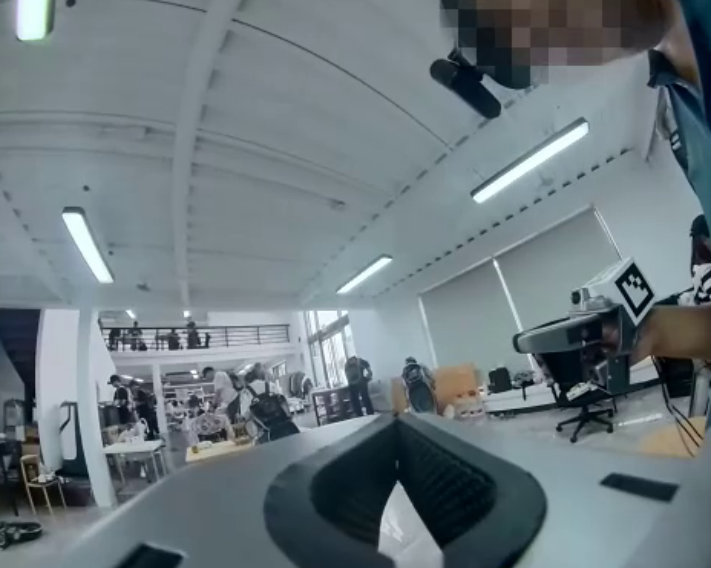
In terms of depth, which comes first from the camera: the point at (186, 352) or the point at (530, 288)? Reply in plain English.
The point at (530, 288) is closer.

How far from the camera would you say the point at (405, 184) is? Reply in plain English.
Looks like 2.13 metres.

From the camera, how far is the point at (342, 268)? Reply in plain English.
Somewhere near 3.64 metres.

depth check: the point at (471, 386) vs the point at (579, 167), which is farther
Reply in plain English.
The point at (471, 386) is the more distant one.

I'd like the distance from the camera to the point at (474, 158). Reply in plain English.
About 1.85 metres from the camera.

